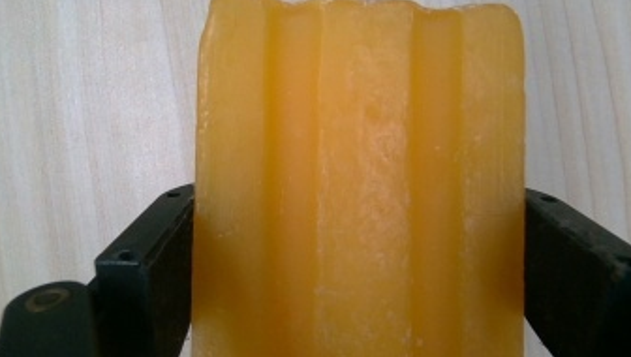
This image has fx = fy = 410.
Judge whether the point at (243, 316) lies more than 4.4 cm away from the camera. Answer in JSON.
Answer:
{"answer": true}
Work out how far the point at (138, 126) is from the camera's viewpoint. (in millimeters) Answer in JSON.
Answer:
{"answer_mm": 171}
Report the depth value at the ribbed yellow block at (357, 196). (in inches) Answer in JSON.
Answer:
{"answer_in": 3.0}
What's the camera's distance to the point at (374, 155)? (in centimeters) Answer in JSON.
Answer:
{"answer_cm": 7.6}
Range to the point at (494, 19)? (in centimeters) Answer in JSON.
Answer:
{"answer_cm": 7.8}
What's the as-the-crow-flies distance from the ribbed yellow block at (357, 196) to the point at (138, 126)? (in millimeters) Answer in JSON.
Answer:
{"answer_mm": 128}
